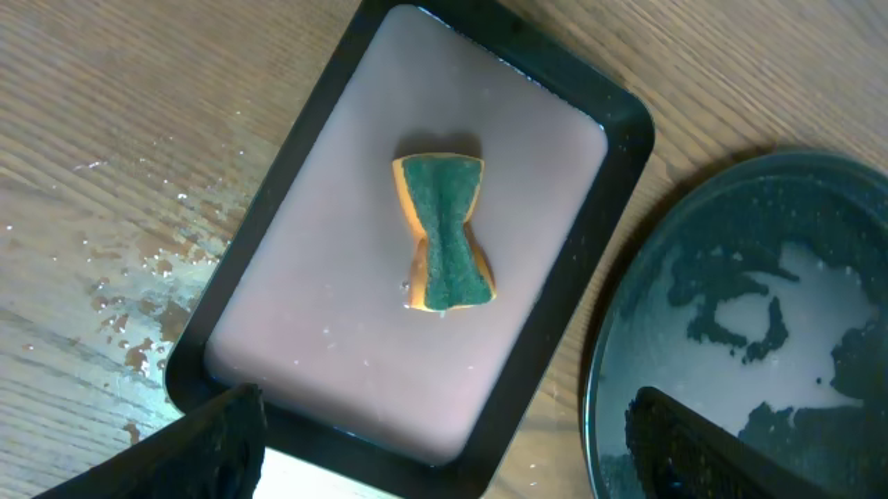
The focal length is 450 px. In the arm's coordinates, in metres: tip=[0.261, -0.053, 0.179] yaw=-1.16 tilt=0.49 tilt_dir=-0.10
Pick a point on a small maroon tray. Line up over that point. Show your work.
Small maroon tray: at (348, 279)
Where the gripper would land: (367, 296)
Error right in the image ~ -0.012 m
Error up in the image ~ 0.011 m
Image right, in the arm's axes = (cos(yaw), sin(yaw)) = (cos(-1.16), sin(-1.16)) = (0.399, -0.917)
Image up, in the arm's axes = (-sin(yaw), cos(yaw)) = (0.917, 0.399)
Move = error right * image right + error up * image up = -0.012 * (0.399, -0.917) + 0.011 * (0.917, 0.399) = (0.005, 0.015) m
Target = tip + move = (0.261, -0.053) + (0.005, 0.015) = (0.266, -0.038) m
Length of the move = sqrt(0.005**2 + 0.015**2) = 0.016 m
Already lined up (within 0.02 m)? 0.016 < 0.02, so yes
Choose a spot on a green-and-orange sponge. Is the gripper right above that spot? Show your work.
Green-and-orange sponge: at (444, 230)
Where the gripper would land: (367, 296)
Error right in the image ~ 0.040 m
Error up in the image ~ 0.041 m
Image right, in the arm's axes = (cos(yaw), sin(yaw)) = (cos(-1.16), sin(-1.16)) = (0.399, -0.917)
Image up, in the arm's axes = (-sin(yaw), cos(yaw)) = (0.917, 0.399)
Move = error right * image right + error up * image up = 0.040 * (0.399, -0.917) + 0.041 * (0.917, 0.399) = (0.054, -0.020) m
Target = tip + move = (0.261, -0.053) + (0.054, -0.020) = (0.315, -0.073) m
Length of the move = sqrt(0.054**2 + (-0.020)**2) = 0.058 m
Lined up (within 0.02 m)? 0.058 >= 0.02, so no
